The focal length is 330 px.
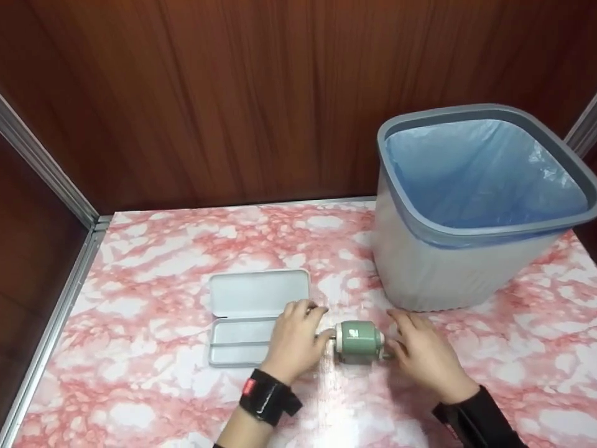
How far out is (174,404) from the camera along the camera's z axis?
0.57 metres

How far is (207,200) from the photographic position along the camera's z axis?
87.4 cm

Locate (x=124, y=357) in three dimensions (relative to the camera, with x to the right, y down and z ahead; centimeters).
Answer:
(-34.4, 26.4, 62.1)

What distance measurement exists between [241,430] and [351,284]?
36.4 centimetres

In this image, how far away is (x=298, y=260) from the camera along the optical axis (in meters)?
0.74

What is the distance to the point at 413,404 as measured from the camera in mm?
558

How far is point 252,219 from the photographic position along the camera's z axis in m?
0.82

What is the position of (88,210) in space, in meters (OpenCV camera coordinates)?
(-0.580, -0.037, 0.863)

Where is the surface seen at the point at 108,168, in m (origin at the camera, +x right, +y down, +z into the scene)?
(-0.467, -0.137, 0.772)

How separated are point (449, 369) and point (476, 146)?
365 millimetres

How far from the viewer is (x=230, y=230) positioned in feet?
2.65

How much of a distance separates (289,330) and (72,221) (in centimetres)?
72.0

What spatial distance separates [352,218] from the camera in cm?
81.5

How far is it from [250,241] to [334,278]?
218 millimetres

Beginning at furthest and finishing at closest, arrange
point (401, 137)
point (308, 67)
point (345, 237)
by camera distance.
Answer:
point (345, 237), point (308, 67), point (401, 137)

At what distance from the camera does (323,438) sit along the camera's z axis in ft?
1.75

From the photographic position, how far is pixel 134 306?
688 millimetres

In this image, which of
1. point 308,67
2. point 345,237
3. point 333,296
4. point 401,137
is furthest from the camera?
point 345,237

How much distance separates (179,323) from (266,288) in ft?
0.67

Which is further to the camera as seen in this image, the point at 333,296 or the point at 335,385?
the point at 333,296

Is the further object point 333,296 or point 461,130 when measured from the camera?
point 333,296

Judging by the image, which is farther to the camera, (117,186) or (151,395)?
(117,186)

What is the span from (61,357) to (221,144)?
0.56 m
